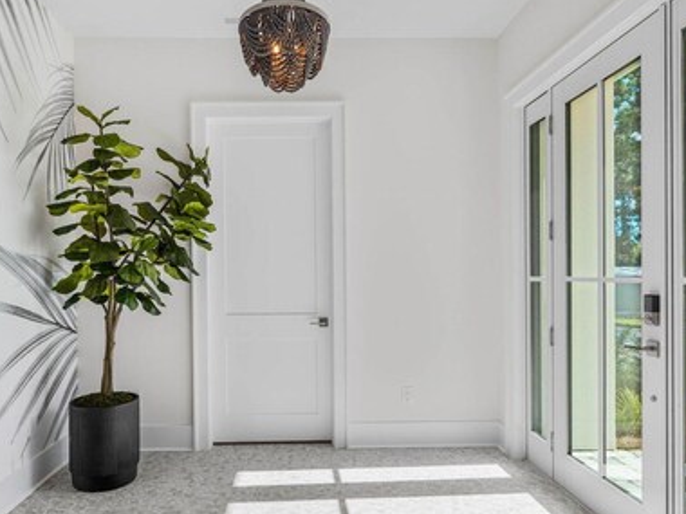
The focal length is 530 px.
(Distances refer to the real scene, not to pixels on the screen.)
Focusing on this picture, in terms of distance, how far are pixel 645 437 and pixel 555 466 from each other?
849mm

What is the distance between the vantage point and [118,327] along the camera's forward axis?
11.0ft

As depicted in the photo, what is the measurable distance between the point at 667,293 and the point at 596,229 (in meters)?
0.55

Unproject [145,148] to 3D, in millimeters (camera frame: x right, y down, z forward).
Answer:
(-1307, -707, 3402)

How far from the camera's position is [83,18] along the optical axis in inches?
124

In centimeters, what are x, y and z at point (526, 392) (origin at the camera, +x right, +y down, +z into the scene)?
(111, 84, 327)

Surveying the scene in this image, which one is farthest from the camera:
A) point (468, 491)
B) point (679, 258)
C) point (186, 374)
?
point (186, 374)

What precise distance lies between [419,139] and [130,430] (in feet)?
8.31

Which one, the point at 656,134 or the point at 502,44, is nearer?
the point at 656,134

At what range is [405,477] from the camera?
9.79 feet

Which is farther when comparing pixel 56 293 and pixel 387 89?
pixel 387 89

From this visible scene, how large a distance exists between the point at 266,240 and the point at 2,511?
6.92 feet

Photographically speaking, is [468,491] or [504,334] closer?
[468,491]

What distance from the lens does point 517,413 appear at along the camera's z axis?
10.9 feet

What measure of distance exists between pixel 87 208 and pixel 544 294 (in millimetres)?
2566

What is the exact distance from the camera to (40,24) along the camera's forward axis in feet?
9.69

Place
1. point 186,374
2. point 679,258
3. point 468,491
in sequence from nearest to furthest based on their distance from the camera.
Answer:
point 679,258 < point 468,491 < point 186,374

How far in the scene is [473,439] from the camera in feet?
11.5

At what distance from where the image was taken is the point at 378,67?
3.57 m

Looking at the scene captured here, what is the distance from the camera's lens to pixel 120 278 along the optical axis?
108 inches

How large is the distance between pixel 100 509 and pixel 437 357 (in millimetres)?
2197

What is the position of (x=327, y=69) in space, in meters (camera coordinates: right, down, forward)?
(-0.11, -1.23, 3.54)

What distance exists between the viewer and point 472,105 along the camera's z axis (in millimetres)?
3616
